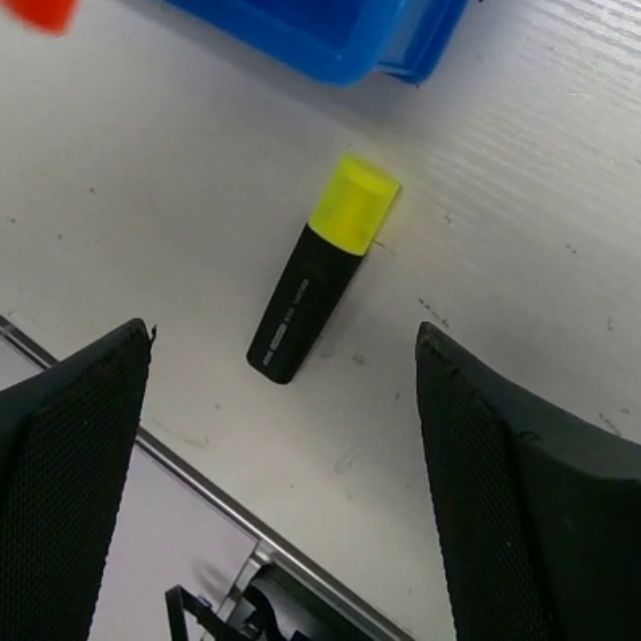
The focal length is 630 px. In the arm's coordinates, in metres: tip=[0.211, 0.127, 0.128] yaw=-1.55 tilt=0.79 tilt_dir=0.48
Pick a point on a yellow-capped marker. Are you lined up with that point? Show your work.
Yellow-capped marker: pixel (344, 225)
Where the gripper would land if lowered straight down: (412, 252)
Error right in the image ~ -0.023 m
Error up in the image ~ 0.012 m
Image right, in the arm's axes = (cos(yaw), sin(yaw)) = (cos(-1.55), sin(-1.55)) = (0.021, -1.000)
Image up, in the arm's axes = (-sin(yaw), cos(yaw)) = (1.000, 0.021)
Move = error right * image right + error up * image up = -0.023 * (0.021, -1.000) + 0.012 * (1.000, 0.021) = (0.012, 0.023) m
New position = tip + move = (0.211, 0.127) + (0.012, 0.023) = (0.223, 0.150) m
Distance to move = sqrt(0.012**2 + 0.023**2) = 0.026 m
Lined up (within 0.02 m)? 0.026 >= 0.02, so no
